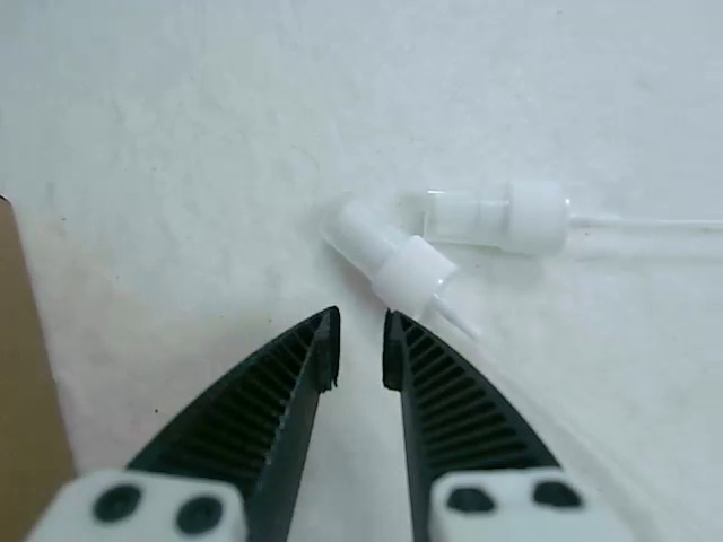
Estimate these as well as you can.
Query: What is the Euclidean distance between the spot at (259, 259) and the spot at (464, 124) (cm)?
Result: Just about 8.8 centimeters.
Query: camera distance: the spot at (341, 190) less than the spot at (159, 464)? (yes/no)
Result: No
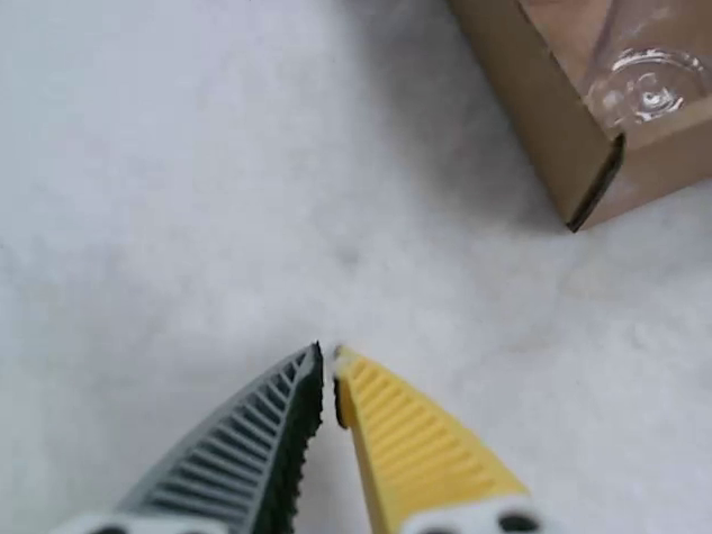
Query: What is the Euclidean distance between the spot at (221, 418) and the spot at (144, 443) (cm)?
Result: Just about 7.2 centimeters.
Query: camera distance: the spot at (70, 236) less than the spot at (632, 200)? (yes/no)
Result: No
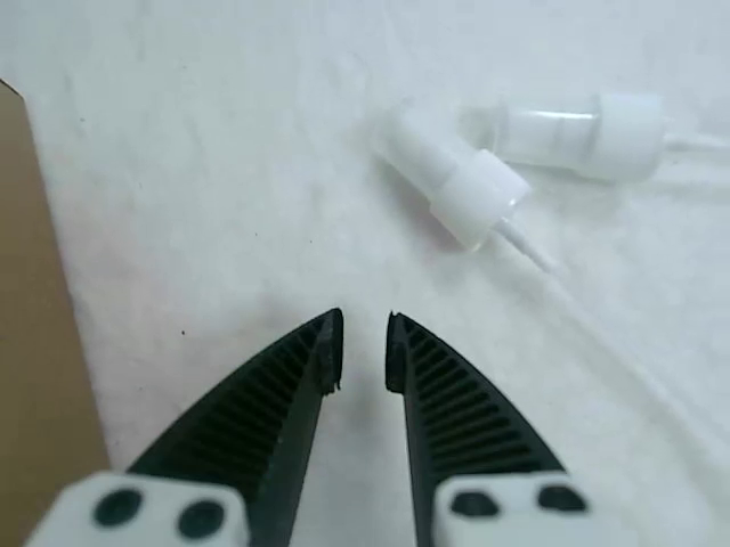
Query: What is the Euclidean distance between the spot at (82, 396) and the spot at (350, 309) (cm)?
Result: Just about 7.9 centimeters.
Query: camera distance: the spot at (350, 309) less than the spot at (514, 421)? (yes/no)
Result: No
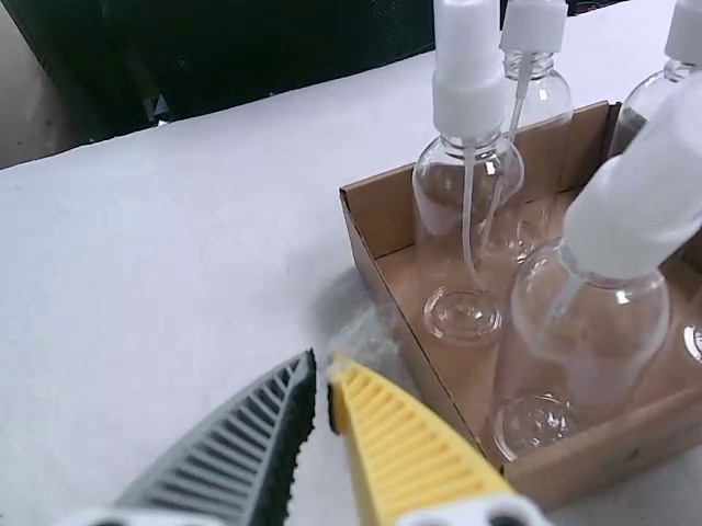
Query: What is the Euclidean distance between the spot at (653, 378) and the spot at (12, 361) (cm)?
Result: Just about 30.5 centimeters.
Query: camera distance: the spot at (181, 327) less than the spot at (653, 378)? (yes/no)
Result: No
